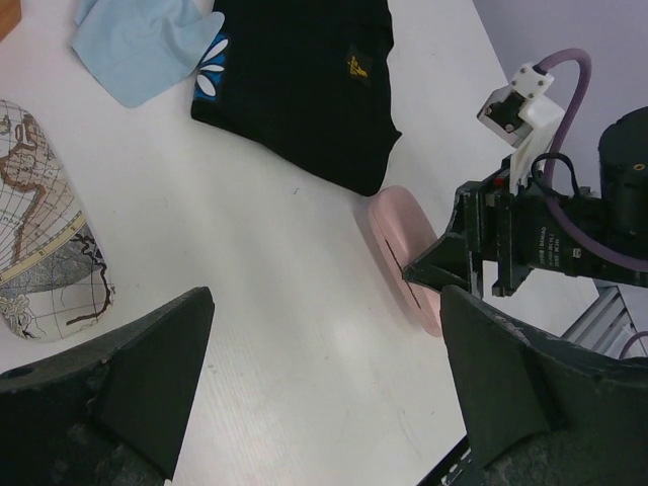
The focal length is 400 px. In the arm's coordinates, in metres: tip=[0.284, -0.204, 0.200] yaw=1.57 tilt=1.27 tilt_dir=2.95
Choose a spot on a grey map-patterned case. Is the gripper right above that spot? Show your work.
Grey map-patterned case: at (57, 291)
Spot straight below the gripper: (197, 338)
Gap right in the image ~ -0.093 m
Gap up in the image ~ 0.020 m
Image right, in the arm's axes = (cos(yaw), sin(yaw)) = (cos(1.57), sin(1.57)) = (0.001, 1.000)
Image up, in the arm's axes = (-sin(yaw), cos(yaw)) = (-1.000, 0.001)
Move = gap right * image right + gap up * image up = -0.093 * (0.001, 1.000) + 0.020 * (-1.000, 0.001) = (-0.020, -0.093) m
New position = tip + move = (0.284, -0.204) + (-0.020, -0.093) = (0.264, -0.297) m
Length of the move = sqrt((-0.020)**2 + (-0.093)**2) = 0.095 m
Lined up (within 0.02 m)? 0.095 >= 0.02, so no
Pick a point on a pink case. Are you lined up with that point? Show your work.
Pink case: at (401, 228)
Spot straight below the gripper: (197, 338)
Gap right in the image ~ 0.171 m
Gap up in the image ~ 0.109 m
Image right, in the arm's axes = (cos(yaw), sin(yaw)) = (cos(1.57), sin(1.57)) = (0.001, 1.000)
Image up, in the arm's axes = (-sin(yaw), cos(yaw)) = (-1.000, 0.001)
Move = gap right * image right + gap up * image up = 0.171 * (0.001, 1.000) + 0.109 * (-1.000, 0.001) = (-0.109, 0.171) m
New position = tip + move = (0.284, -0.204) + (-0.109, 0.171) = (0.175, -0.033) m
Length of the move = sqrt((-0.109)**2 + 0.171**2) = 0.203 m
Lined up (within 0.02 m)? 0.203 >= 0.02, so no
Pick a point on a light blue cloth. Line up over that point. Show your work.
Light blue cloth: at (140, 46)
Spot straight below the gripper: (197, 338)
Gap right in the image ~ -0.076 m
Gap up in the image ~ 0.237 m
Image right, in the arm's axes = (cos(yaw), sin(yaw)) = (cos(1.57), sin(1.57)) = (0.001, 1.000)
Image up, in the arm's axes = (-sin(yaw), cos(yaw)) = (-1.000, 0.001)
Move = gap right * image right + gap up * image up = -0.076 * (0.001, 1.000) + 0.237 * (-1.000, 0.001) = (-0.237, -0.076) m
New position = tip + move = (0.284, -0.204) + (-0.237, -0.076) = (0.047, -0.280) m
Length of the move = sqrt((-0.237)**2 + (-0.076)**2) = 0.249 m
Lined up before the move (within 0.02 m)? 0.249 >= 0.02, so no
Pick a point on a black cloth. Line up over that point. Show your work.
Black cloth: at (302, 81)
Spot straight below the gripper: (197, 338)
Gap right in the image ~ 0.069 m
Gap up in the image ~ 0.252 m
Image right, in the arm's axes = (cos(yaw), sin(yaw)) = (cos(1.57), sin(1.57)) = (0.001, 1.000)
Image up, in the arm's axes = (-sin(yaw), cos(yaw)) = (-1.000, 0.001)
Move = gap right * image right + gap up * image up = 0.069 * (0.001, 1.000) + 0.252 * (-1.000, 0.001) = (-0.252, 0.069) m
New position = tip + move = (0.284, -0.204) + (-0.252, 0.069) = (0.032, -0.135) m
Length of the move = sqrt((-0.252)**2 + 0.069**2) = 0.261 m
Lined up before the move (within 0.02 m)? 0.261 >= 0.02, so no
